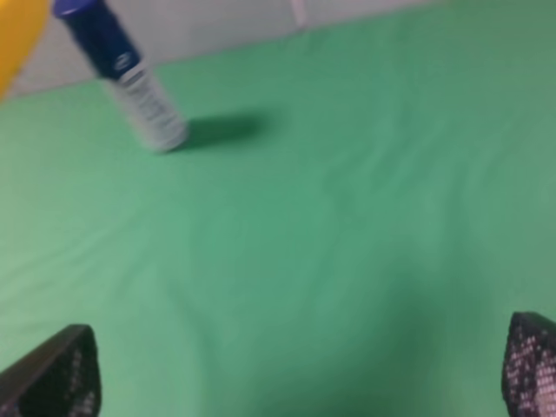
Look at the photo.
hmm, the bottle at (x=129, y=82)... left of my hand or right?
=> left
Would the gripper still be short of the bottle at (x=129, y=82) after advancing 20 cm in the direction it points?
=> Yes.
